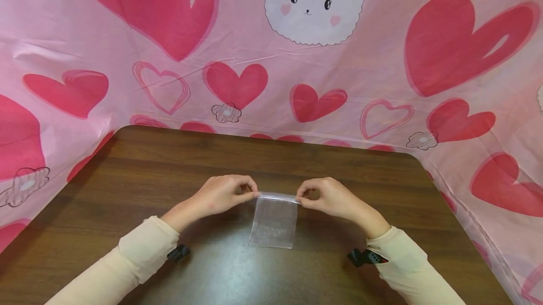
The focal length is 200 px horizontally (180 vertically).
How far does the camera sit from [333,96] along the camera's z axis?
1.688 ft

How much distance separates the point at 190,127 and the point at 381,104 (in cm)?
58.0

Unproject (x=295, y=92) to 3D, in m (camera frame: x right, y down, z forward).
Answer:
(0.060, -0.167, 0.504)

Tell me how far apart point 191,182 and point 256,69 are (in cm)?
35.5

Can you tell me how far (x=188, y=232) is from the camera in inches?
16.79

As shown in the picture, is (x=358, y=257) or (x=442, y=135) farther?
(x=442, y=135)

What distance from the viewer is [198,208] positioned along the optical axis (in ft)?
1.09

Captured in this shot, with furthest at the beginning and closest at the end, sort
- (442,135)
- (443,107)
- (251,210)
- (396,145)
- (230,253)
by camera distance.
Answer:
(396,145) > (442,135) > (443,107) > (251,210) > (230,253)

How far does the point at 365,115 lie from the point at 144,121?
681mm

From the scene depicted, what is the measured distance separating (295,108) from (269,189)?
255mm

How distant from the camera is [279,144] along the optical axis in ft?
2.14

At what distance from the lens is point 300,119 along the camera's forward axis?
577mm

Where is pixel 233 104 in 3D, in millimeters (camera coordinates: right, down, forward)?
(-110, -150, 557)

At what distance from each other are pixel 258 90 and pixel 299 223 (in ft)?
1.25

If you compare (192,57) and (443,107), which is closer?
(192,57)

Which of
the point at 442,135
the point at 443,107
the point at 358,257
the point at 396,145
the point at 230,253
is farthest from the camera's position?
the point at 396,145

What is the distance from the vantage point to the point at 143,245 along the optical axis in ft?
0.92

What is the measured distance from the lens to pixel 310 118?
22.65 inches

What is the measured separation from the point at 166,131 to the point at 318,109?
487 millimetres

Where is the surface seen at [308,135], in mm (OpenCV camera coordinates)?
(117, -60, 640)

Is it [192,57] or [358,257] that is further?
[192,57]

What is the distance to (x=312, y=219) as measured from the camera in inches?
18.62

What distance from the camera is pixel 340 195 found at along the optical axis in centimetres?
35.5
